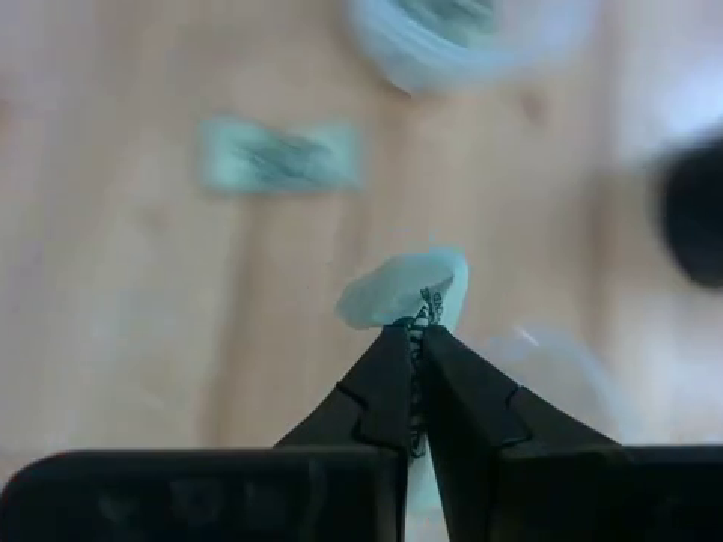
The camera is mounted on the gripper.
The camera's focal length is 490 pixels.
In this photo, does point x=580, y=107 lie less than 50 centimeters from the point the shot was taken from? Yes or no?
yes
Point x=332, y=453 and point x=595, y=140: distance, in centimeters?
Roughly 25.7 centimeters in a straight line.
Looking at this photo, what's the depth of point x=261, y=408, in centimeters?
19.1 centimeters from the camera.
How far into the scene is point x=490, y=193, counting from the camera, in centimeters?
Somewhere near 22.7 centimeters.
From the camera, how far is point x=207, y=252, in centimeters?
Its depth is about 19.3 centimeters.
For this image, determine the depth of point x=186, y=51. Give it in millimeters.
Estimated at 200 millimeters.
